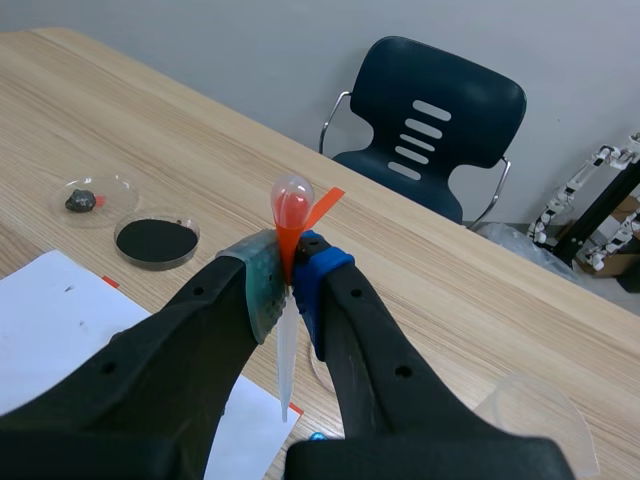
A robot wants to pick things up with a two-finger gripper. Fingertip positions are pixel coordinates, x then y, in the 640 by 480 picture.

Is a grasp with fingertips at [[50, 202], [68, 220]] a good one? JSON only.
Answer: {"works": false, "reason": "misses"}

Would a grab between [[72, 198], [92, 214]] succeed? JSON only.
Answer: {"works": true}

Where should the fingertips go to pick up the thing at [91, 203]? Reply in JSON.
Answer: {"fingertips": [[63, 203], [101, 208]]}

